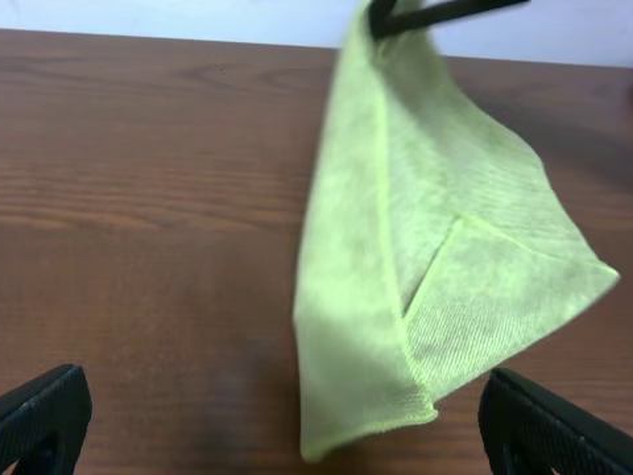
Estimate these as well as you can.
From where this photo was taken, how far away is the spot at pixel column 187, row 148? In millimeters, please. 381
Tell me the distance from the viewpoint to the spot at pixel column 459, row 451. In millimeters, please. 229
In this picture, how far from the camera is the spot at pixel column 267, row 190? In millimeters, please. 356
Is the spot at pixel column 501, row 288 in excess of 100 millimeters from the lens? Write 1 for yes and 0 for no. 1
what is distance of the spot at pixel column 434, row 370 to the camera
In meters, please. 0.25
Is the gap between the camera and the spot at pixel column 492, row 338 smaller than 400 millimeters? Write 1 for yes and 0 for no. 1
